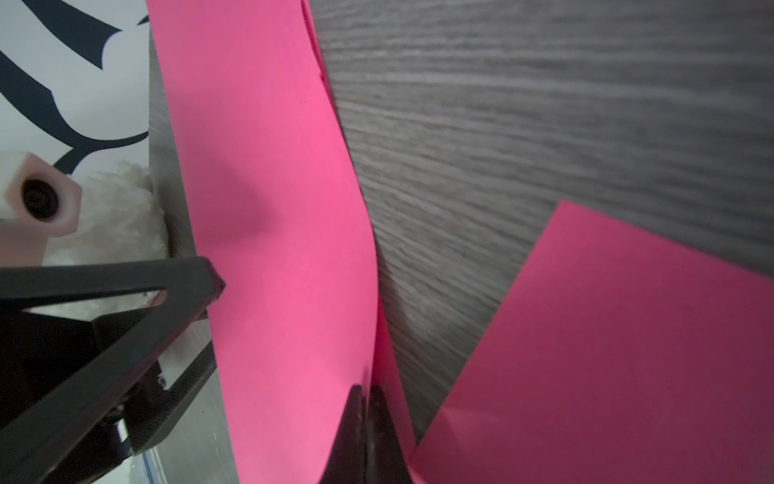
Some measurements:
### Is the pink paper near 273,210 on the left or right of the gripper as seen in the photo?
Left

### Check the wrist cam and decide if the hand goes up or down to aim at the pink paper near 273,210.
Up

